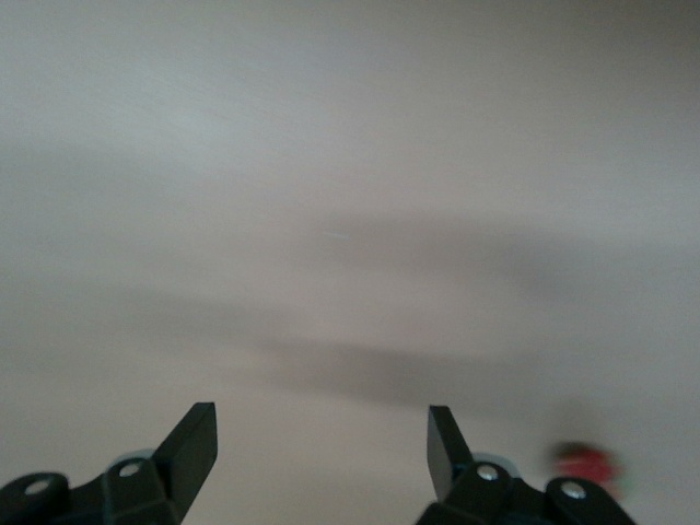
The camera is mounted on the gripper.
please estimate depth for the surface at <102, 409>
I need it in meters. The depth is 0.276 m.
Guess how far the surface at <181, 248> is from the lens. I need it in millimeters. 252 mm from the camera.
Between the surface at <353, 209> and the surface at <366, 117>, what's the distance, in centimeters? My estimate is 5.1 cm.
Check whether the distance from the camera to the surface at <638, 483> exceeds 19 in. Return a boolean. false
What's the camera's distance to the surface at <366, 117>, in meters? 0.234 m or so.
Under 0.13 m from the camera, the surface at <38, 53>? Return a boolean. false
